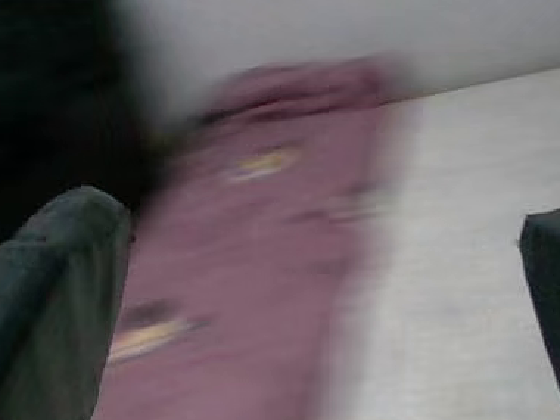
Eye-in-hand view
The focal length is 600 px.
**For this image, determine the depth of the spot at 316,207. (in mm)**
952

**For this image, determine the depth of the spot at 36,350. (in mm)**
65

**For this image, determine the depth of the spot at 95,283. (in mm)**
84

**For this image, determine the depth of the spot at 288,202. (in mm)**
987

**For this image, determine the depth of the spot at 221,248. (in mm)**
909

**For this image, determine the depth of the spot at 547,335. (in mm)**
97

